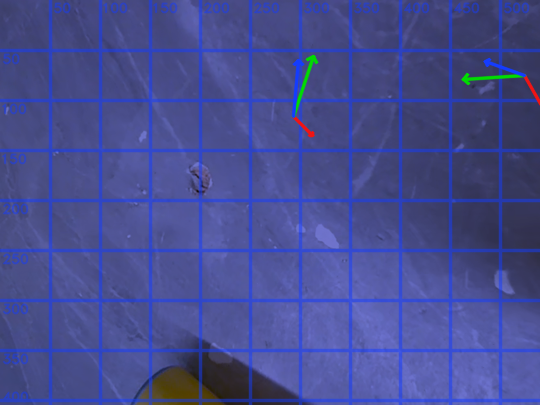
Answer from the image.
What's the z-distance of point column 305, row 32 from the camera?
170 mm
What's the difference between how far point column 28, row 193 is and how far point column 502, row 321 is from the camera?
92 mm
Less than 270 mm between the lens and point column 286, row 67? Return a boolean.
true
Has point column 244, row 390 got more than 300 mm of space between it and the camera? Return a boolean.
false
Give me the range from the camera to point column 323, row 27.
166 mm
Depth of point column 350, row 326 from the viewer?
173 mm
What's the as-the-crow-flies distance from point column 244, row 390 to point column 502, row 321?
93 mm
